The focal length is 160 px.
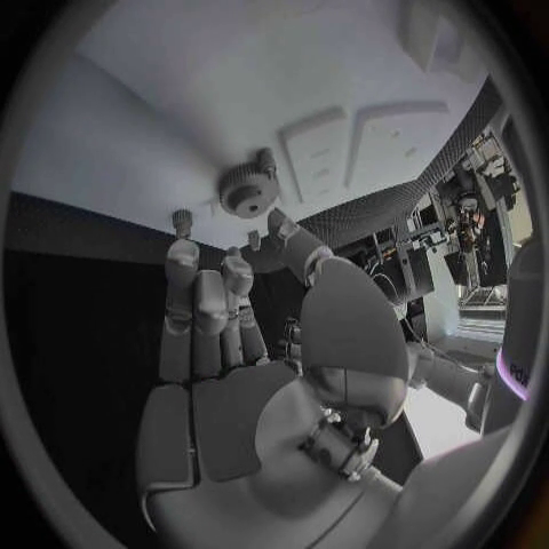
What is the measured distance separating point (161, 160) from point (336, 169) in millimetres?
164

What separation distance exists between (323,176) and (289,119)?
0.251ft

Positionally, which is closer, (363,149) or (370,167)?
(363,149)

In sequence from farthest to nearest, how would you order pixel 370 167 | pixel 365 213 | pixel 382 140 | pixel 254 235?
pixel 365 213 > pixel 254 235 > pixel 370 167 > pixel 382 140

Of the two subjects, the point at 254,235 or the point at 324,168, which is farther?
the point at 254,235

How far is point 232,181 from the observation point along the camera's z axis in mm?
119

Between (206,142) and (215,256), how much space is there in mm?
250

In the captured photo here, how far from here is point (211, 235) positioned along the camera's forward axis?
0.724ft

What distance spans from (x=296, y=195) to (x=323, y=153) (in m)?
0.070

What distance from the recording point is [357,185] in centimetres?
18.8

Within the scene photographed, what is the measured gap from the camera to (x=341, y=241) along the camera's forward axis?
556mm

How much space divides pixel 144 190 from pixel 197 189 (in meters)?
0.049

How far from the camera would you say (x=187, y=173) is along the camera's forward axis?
0.104 metres

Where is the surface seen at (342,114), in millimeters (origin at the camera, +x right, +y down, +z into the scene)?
(53, -94, 83)

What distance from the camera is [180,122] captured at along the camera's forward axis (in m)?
0.066

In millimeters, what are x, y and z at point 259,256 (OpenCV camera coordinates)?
(-31, -39, 428)

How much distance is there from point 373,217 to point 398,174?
0.214 metres

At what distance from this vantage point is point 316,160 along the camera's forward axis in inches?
4.88

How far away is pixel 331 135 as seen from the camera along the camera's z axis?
99 millimetres

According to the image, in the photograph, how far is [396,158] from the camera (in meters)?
0.129

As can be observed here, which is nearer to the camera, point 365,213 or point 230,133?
point 230,133

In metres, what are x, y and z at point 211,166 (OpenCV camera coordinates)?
(-0.048, -0.070, 0.108)

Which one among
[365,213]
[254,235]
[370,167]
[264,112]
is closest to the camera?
[264,112]
